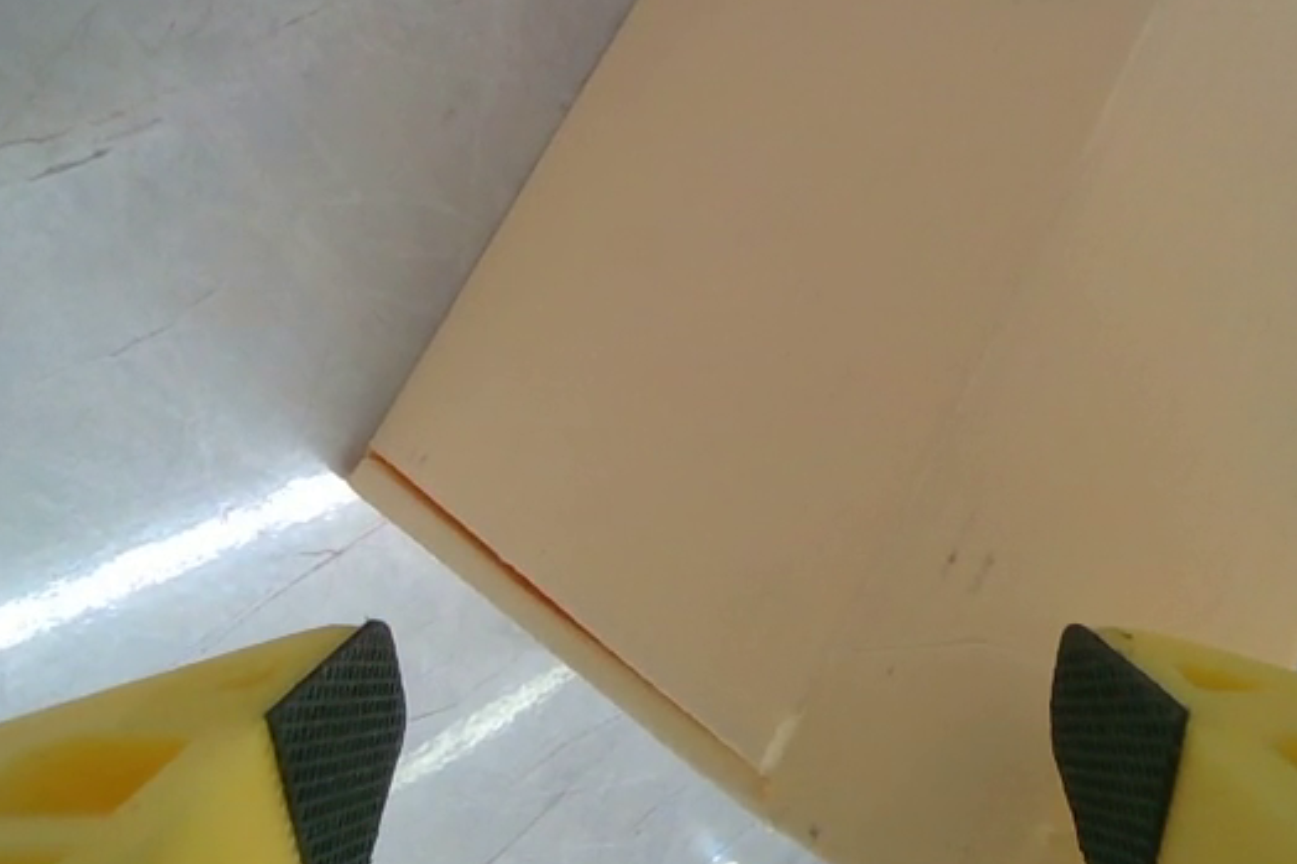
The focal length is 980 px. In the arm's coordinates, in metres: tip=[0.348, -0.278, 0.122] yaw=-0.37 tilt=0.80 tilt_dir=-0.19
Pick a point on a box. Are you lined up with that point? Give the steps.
Box: pixel (966, 283)
Going straight down, the gripper lands at: (285, 388)
Gap right in the image ≈ 0.046 m
Gap up in the image ≈ 0.028 m
Image right, in the arm's axes = (cos(yaw), sin(yaw)) = (cos(-0.37), sin(-0.37)) = (0.932, -0.362)
Image up, in the arm's axes = (-sin(yaw), cos(yaw)) = (0.362, 0.932)
Move = gap right × image right + gap up × image up = 0.046 × (0.932, -0.362) + 0.028 × (0.362, 0.932) = (0.053, 0.009) m
Goal = tip + move = (0.348, -0.278) + (0.053, 0.009) = (0.401, -0.269) m
Distance to move = √(0.053² + 0.009²) = 0.054 m
Lined up (within 0.02 m)? 0.054 ≥ 0.02, so no
